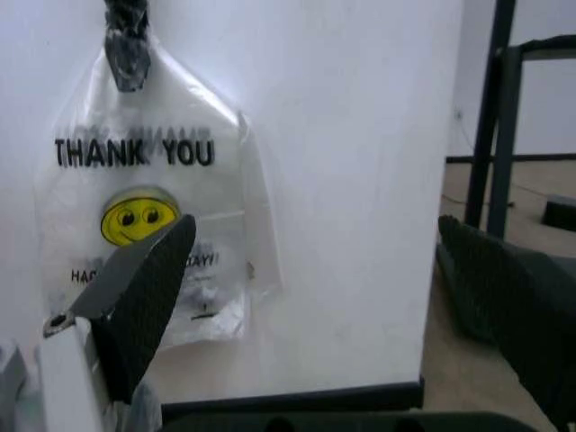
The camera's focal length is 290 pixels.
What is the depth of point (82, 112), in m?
0.42
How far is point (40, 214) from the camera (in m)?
0.44
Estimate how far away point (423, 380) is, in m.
0.63
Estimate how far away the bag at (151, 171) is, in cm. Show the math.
Actual size ~ 33.7 cm
Edge pixels: (35, 181), (258, 163)
Size in pixels = sqrt((258 - 35)**2 + (181 - 163)**2) = 224 px
Depth = focal length * actual size / size in pixels = 290 * 33.7 / 224 = 43.6 cm
